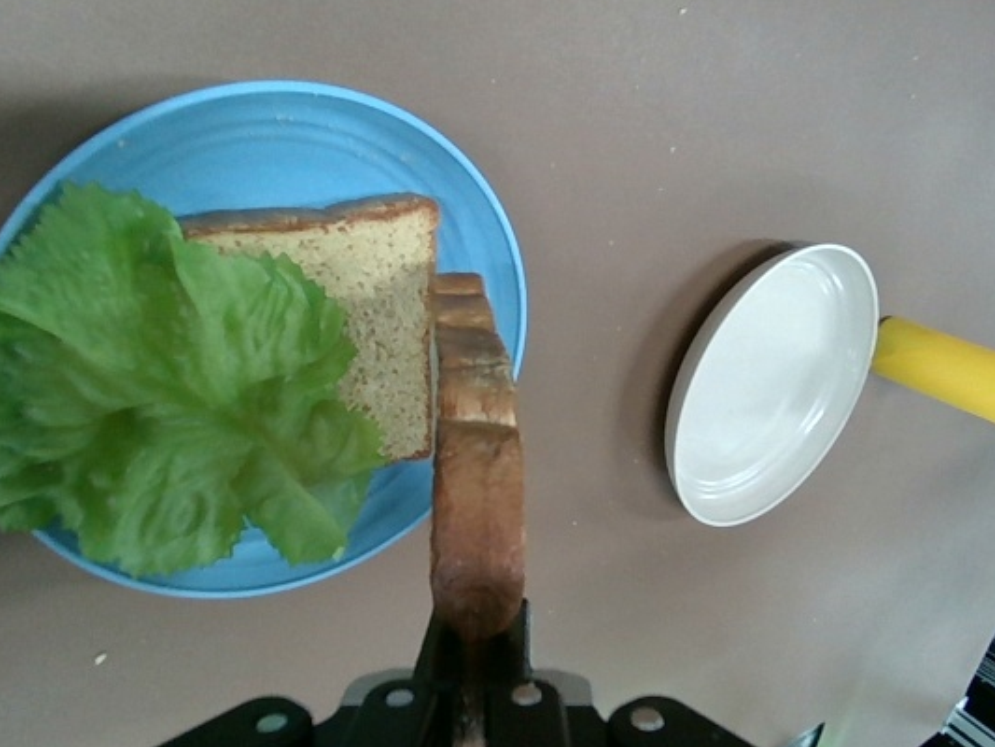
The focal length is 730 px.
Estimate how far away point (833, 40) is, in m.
0.41
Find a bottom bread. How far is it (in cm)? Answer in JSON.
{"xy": [372, 310], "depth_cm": 27.2}
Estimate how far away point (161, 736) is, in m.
0.33
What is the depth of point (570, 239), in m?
0.36
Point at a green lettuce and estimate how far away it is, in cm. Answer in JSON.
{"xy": [137, 387], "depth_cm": 22.6}
